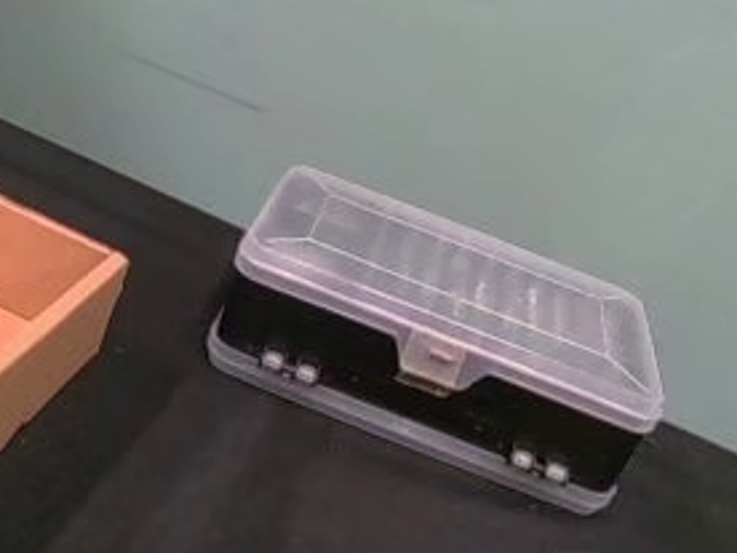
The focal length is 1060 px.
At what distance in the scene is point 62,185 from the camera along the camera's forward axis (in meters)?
0.449

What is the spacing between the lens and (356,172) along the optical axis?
744mm

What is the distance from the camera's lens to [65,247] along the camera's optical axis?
0.346m

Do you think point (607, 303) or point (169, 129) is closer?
point (607, 303)

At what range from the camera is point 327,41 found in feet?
2.328

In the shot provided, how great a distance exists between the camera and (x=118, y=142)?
0.781m

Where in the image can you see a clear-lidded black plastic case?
(444, 332)

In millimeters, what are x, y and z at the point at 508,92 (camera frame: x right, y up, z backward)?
(90, 120, -694)

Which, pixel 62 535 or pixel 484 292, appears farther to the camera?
pixel 484 292

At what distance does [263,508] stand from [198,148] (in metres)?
0.477

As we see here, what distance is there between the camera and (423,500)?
362 mm

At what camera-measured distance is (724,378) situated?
2.415 ft

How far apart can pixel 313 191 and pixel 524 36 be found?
0.310 metres

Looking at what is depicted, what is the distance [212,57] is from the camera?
735 mm

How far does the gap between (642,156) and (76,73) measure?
0.407 meters

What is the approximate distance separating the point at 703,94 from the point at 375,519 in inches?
16.69

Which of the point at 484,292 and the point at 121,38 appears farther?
the point at 121,38

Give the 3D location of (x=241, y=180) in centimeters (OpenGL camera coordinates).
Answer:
(-9.4, 7.1, -76.8)
